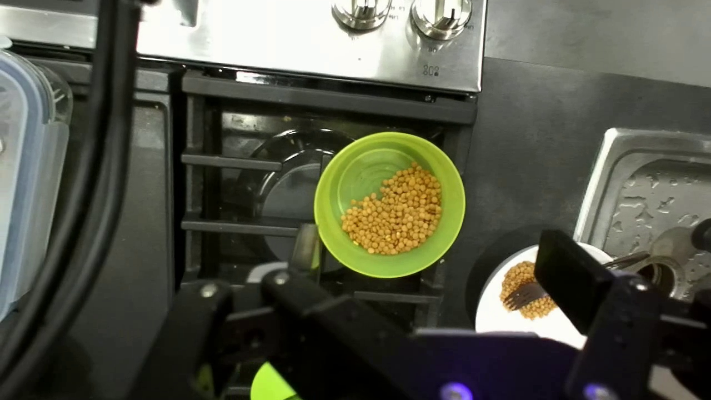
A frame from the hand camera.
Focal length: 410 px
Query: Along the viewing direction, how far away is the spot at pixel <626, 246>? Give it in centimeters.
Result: 53.8 centimeters.
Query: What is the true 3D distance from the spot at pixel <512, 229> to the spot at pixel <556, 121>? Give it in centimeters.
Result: 13.6 centimeters.
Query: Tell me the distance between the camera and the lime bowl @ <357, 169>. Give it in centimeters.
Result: 34.9 centimeters.
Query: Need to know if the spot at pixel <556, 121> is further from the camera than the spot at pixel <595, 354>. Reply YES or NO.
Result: YES.
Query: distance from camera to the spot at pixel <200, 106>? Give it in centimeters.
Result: 35.7 centimeters.
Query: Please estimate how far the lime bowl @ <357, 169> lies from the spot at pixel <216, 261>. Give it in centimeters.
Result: 20.6 centimeters.
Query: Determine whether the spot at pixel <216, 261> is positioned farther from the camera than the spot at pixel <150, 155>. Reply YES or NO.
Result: YES.
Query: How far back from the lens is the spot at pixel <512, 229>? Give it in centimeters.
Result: 50.2 centimeters.
